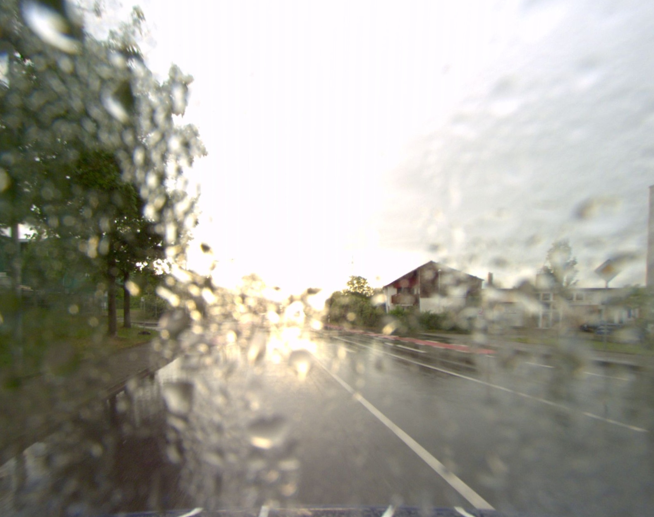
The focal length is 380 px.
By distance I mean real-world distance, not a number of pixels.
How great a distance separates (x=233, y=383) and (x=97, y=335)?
428 inches

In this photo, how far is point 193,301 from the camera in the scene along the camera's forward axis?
46.7m

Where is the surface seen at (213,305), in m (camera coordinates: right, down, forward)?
(-16.01, 6.41, 50.03)

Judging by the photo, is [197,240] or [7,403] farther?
[197,240]

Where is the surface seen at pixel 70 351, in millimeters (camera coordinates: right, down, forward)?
(-8415, 2947, 10822)

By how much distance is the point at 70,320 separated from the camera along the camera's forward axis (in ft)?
52.2

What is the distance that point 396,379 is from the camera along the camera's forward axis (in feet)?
28.5

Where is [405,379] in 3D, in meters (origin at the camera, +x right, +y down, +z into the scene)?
(1.77, 2.85, 8.93)

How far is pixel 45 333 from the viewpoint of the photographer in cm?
1222

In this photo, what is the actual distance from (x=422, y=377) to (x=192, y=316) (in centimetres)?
4154

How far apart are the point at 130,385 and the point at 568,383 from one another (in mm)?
25484

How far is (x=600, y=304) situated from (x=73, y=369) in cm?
5618

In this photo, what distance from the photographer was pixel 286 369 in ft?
34.2

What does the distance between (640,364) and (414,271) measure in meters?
45.3

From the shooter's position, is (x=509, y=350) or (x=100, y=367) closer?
(x=100, y=367)

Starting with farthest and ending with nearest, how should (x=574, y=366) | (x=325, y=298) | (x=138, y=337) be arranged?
(x=325, y=298) > (x=138, y=337) > (x=574, y=366)

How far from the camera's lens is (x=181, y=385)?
7801 mm

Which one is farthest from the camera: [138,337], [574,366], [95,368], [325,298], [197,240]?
[325,298]

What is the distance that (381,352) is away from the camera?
48.8ft

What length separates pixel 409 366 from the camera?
1133 centimetres

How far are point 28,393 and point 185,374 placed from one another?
12.1ft

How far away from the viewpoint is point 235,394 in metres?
7.09

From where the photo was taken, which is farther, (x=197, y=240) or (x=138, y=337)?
(x=197, y=240)
